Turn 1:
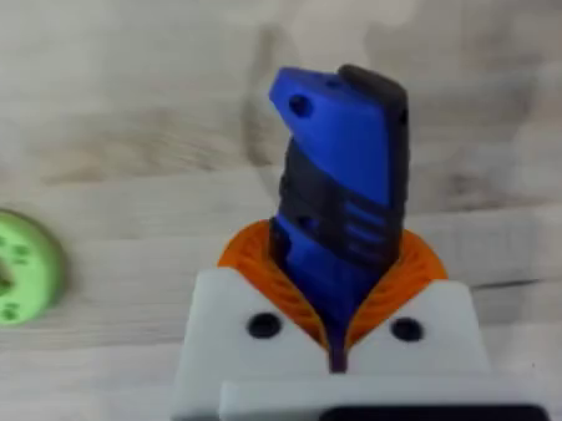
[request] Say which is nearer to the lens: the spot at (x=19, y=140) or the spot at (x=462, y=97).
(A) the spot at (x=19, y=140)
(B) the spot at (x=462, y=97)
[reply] (B) the spot at (x=462, y=97)
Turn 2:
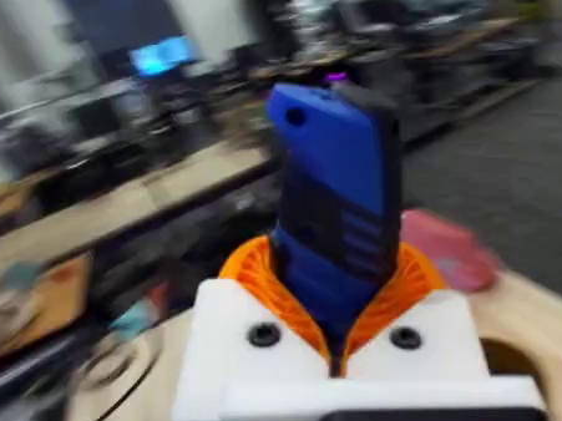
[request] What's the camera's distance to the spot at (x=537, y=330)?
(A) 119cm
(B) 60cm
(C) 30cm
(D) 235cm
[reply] (B) 60cm
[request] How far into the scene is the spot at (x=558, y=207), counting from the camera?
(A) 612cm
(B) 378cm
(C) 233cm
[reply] (C) 233cm
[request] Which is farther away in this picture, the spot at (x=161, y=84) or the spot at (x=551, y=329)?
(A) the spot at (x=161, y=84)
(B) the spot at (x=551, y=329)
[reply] (A) the spot at (x=161, y=84)
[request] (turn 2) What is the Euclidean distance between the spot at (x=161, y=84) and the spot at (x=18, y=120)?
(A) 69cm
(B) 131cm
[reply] (B) 131cm
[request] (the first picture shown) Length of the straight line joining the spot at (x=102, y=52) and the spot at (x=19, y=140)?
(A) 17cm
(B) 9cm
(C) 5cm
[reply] (B) 9cm
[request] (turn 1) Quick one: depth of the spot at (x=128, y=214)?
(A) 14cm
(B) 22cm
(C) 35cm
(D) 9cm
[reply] (C) 35cm
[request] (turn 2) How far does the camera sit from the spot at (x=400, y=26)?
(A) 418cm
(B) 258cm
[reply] (A) 418cm
